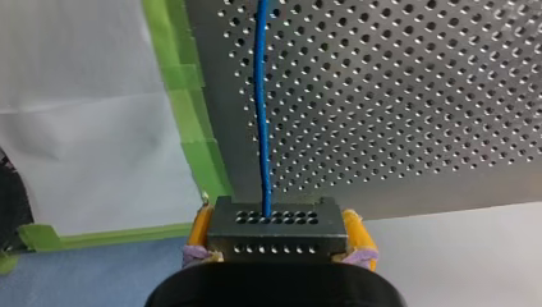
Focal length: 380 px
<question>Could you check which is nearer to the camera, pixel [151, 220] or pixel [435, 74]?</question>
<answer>Pixel [435, 74].</answer>
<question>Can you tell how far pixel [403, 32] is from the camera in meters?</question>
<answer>Approx. 0.360 meters.</answer>
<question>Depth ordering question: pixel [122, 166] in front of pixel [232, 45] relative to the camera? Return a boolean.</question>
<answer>False</answer>
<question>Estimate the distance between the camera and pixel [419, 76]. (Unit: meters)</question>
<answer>Approx. 0.387 meters.</answer>
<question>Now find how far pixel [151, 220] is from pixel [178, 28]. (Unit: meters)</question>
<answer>Approx. 0.268 meters.</answer>
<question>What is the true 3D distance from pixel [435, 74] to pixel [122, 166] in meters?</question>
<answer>Approx. 0.371 meters.</answer>
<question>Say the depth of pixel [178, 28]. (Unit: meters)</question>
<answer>Approx. 0.372 meters.</answer>
